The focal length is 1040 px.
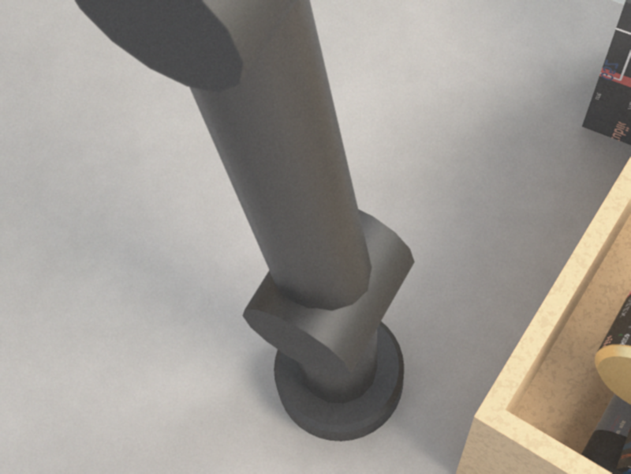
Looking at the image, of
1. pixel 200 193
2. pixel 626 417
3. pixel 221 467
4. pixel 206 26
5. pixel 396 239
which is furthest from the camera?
pixel 200 193

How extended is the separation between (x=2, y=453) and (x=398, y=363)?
29.9 centimetres

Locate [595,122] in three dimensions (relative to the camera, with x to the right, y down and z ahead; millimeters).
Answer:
(225, -91, 832)

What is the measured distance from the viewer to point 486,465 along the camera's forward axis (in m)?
0.657

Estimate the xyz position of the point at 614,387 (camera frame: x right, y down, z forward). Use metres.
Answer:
(0.176, 0.089, 0.612)

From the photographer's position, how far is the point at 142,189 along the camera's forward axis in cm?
84.6

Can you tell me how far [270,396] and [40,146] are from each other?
293 mm

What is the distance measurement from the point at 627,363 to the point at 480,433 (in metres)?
0.093

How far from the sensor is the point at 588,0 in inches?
35.33

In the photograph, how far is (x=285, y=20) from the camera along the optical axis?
14.20 inches

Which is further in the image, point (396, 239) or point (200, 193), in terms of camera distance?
point (200, 193)

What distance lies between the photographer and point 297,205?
45.9 centimetres

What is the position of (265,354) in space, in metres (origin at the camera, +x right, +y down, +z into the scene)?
(-0.038, 0.088, 0.782)

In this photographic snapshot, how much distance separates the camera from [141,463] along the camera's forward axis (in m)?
0.753

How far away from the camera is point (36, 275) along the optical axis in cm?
82.0

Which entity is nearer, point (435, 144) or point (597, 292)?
point (597, 292)

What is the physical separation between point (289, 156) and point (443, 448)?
384 mm

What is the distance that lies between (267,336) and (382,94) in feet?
1.079

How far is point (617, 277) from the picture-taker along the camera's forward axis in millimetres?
788

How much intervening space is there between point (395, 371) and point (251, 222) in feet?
0.897

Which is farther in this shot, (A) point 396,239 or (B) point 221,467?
(B) point 221,467

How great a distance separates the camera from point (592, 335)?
0.770 m

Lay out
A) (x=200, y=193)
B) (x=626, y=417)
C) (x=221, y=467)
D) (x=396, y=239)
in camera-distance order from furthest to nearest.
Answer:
(x=200, y=193), (x=221, y=467), (x=626, y=417), (x=396, y=239)
